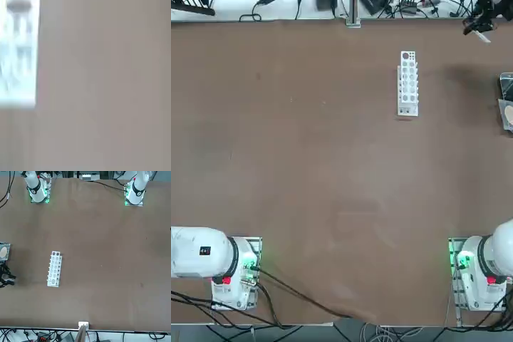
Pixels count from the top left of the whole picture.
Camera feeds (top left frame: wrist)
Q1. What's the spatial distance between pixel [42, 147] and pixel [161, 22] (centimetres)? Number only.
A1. 26.9

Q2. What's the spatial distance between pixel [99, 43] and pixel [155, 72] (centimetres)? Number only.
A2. 8.8

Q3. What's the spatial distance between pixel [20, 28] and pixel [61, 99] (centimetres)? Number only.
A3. 11.5

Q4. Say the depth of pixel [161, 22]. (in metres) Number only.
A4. 0.520

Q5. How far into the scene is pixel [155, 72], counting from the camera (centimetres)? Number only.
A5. 47.3

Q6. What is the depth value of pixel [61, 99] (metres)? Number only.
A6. 0.432

